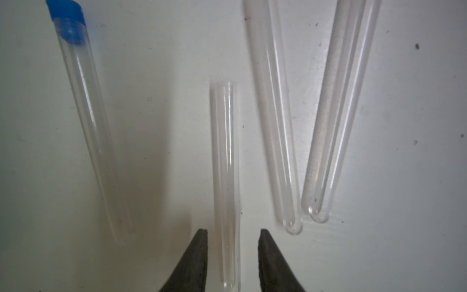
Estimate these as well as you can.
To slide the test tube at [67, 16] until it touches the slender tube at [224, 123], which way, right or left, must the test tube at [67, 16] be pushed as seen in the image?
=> right
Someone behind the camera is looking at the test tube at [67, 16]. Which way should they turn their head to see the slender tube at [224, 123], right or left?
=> right
